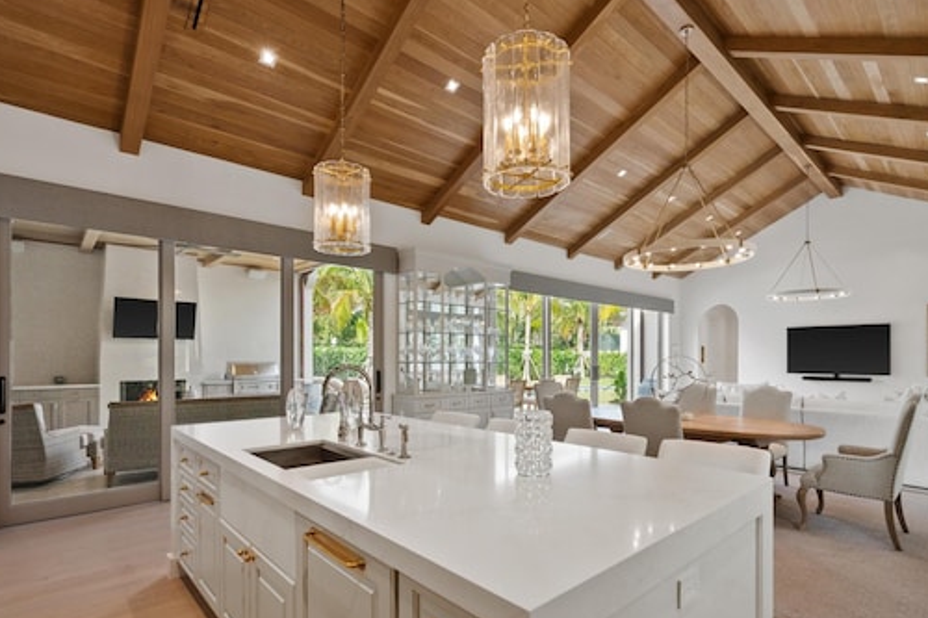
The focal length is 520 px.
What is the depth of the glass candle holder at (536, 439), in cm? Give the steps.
Endpoints: (533, 409), (533, 477)
Actual span ≈ 23.3 cm
Apparent span = 477 − 409 = 68 px
Depth = focal length × actual span ÷ apparent span = 520 × 23.3 ÷ 68 = 178.2 cm
